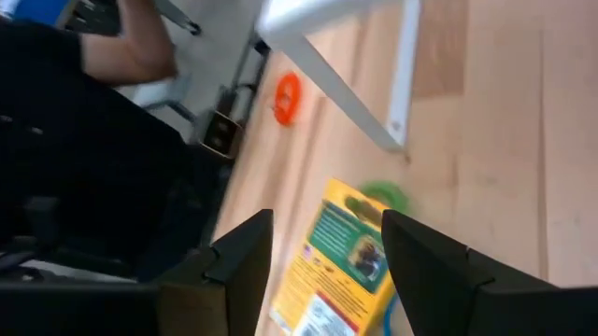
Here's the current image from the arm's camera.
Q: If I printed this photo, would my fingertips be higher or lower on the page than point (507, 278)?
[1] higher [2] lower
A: [1] higher
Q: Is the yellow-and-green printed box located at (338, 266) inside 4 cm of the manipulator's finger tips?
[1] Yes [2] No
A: [2] No
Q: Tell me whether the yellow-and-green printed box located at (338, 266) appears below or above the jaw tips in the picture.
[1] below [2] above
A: [1] below
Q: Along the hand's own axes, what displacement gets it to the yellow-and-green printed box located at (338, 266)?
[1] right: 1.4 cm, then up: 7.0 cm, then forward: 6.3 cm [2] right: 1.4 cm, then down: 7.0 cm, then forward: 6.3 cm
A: [2] right: 1.4 cm, then down: 7.0 cm, then forward: 6.3 cm
